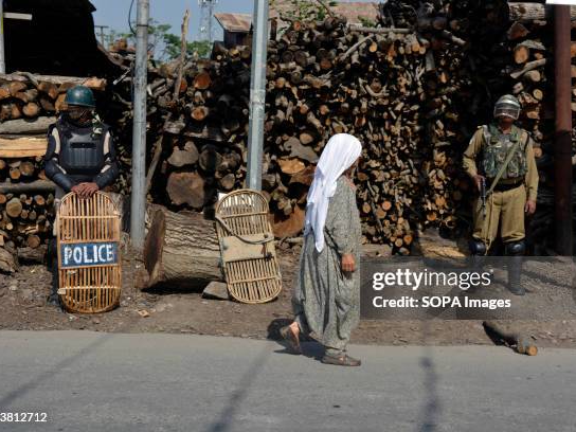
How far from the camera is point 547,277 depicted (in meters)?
8.34

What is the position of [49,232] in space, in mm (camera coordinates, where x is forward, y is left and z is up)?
(9448, 2802, -193)

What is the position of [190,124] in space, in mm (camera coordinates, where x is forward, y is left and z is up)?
(9827, 1199, 1122)

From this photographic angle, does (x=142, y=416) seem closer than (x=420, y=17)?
Yes

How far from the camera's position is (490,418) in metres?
4.68

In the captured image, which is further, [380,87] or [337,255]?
[380,87]

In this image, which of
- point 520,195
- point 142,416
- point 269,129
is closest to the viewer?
point 142,416

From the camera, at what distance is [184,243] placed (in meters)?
8.14

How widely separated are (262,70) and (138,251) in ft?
8.18

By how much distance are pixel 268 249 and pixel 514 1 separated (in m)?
4.18

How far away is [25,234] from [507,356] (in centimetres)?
572

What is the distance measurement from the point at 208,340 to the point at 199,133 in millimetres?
3654

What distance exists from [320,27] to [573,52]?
301 centimetres

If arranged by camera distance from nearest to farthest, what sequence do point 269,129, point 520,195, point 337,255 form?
point 337,255, point 520,195, point 269,129

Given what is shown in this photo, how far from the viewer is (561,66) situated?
8715 mm

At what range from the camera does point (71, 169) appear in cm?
789

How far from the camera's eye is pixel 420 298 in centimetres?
823

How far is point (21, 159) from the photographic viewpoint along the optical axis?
920cm

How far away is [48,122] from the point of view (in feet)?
30.9

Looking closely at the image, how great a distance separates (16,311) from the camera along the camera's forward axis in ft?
24.7

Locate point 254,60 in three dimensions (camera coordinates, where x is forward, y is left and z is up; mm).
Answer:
(8288, 345, 1605)

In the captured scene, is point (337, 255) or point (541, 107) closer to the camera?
point (337, 255)

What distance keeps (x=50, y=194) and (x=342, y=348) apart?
192 inches
